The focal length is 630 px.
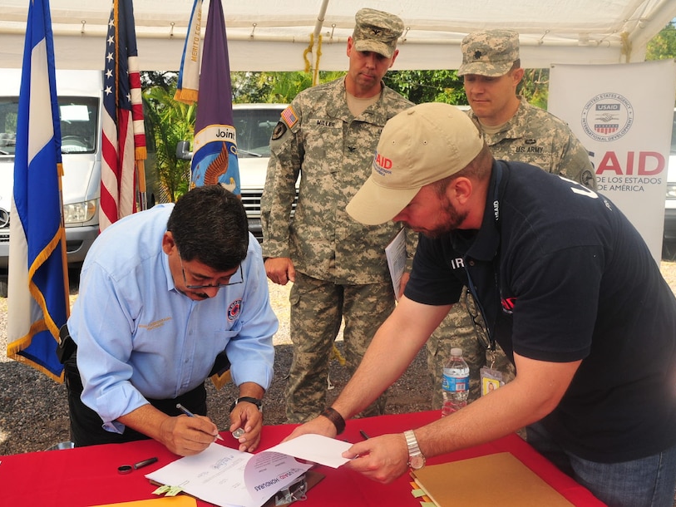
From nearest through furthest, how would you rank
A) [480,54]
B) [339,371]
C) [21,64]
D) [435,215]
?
[435,215]
[480,54]
[21,64]
[339,371]

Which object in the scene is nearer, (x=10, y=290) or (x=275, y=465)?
(x=275, y=465)

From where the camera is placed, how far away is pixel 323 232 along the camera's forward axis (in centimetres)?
292

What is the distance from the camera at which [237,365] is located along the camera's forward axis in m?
1.97

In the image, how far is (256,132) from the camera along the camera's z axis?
25.7 feet

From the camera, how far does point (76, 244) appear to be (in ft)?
19.6

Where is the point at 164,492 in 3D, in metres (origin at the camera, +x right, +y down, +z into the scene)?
(-0.39, 0.53, 1.41)

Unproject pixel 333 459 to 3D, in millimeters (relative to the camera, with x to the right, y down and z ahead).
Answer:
(-9, 438, 1352)

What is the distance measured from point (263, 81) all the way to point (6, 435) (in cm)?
1350

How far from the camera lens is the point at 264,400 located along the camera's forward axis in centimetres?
394

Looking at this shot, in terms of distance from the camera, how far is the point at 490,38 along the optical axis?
2724 millimetres

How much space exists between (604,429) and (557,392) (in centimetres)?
26

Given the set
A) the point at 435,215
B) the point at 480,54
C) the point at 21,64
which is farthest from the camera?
the point at 21,64

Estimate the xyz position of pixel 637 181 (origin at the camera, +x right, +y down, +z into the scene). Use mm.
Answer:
(2053, -493, 4358)

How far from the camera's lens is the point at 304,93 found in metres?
2.97

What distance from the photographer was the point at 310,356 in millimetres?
2969

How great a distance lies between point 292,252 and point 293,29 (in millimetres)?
1637

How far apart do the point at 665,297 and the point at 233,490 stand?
3.50ft

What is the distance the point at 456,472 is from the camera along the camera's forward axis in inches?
58.4

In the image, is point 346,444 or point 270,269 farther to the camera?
point 270,269

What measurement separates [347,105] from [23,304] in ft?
6.11

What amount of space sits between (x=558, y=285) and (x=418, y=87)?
14.6 metres

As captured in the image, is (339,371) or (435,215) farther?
(339,371)
